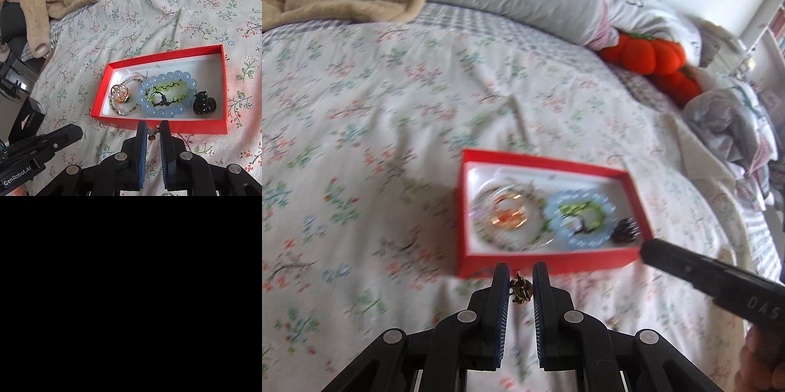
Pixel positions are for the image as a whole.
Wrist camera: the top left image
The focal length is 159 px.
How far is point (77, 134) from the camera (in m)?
0.156
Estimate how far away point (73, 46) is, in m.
0.498
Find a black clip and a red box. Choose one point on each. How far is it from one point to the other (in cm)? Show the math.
Black clip: at (204, 106), depth ≈ 15.0 cm
Red box: at (223, 76), depth ≈ 15.5 cm
Offset in the image plane ≈ 3.8 cm
Depth offset = 15.5 - 15.0 = 0.5 cm
Distance = sqrt(offset in the image plane^2 + depth offset^2) = sqrt(3.8^2 + 0.5^2) = 3.8 cm
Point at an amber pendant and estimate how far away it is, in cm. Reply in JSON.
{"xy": [119, 93], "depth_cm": 21.9}
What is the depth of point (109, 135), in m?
0.245
